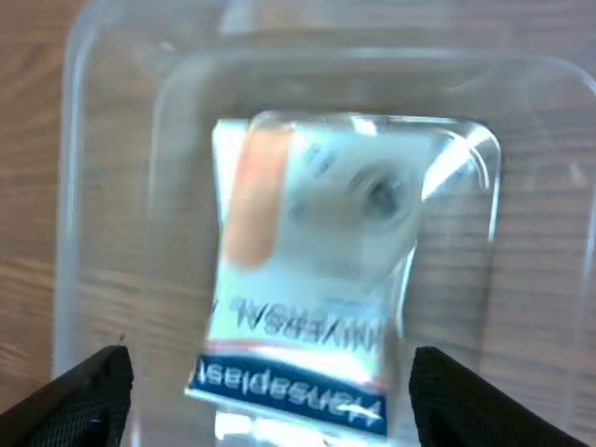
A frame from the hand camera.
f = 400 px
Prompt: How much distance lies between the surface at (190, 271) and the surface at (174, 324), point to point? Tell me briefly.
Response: 3.0 centimeters

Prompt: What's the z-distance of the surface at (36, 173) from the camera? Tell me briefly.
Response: Looks like 21.4 centimeters.

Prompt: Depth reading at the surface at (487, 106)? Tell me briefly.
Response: Depth: 16.8 centimeters.

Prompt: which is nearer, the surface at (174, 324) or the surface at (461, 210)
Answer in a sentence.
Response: I'd say the surface at (461, 210).

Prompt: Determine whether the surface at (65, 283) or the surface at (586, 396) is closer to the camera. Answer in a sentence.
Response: The closer one is the surface at (586, 396).

